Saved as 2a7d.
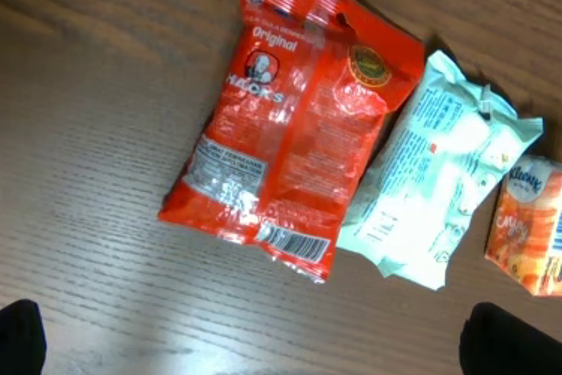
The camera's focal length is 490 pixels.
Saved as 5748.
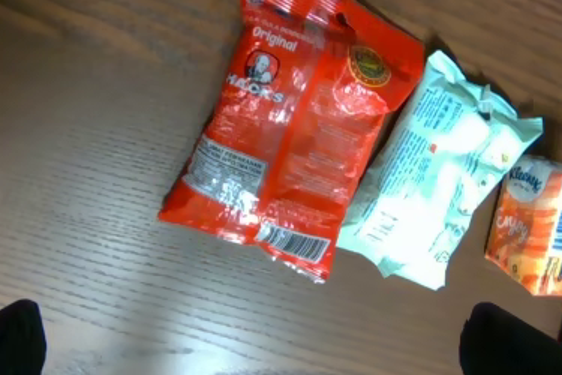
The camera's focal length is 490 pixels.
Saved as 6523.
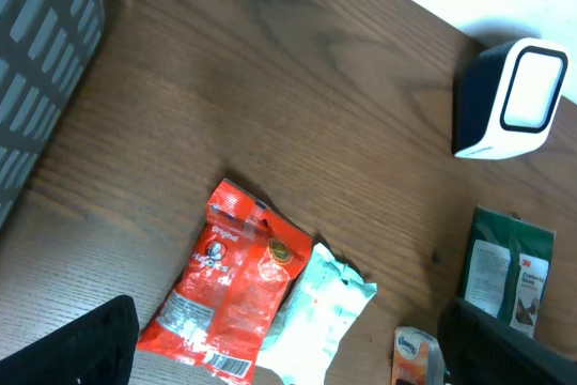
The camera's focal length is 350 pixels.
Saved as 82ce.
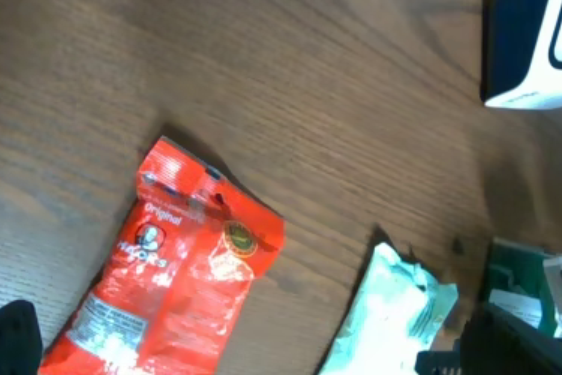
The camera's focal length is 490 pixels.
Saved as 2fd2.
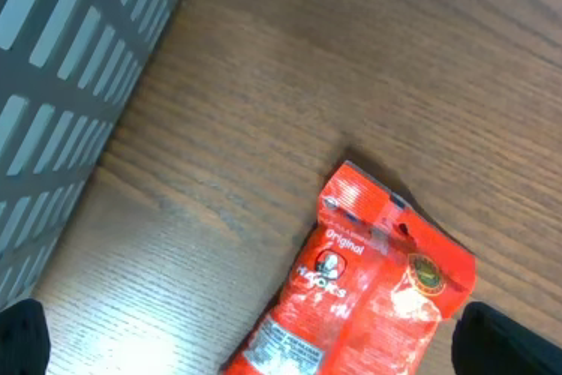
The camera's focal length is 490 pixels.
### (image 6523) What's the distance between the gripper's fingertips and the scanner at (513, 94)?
About 375 millimetres

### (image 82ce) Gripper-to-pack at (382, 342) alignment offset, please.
Right: 107 millimetres / down: 227 millimetres

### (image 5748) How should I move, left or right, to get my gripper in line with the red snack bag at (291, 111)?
Right

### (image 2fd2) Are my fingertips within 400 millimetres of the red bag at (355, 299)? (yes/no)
Yes

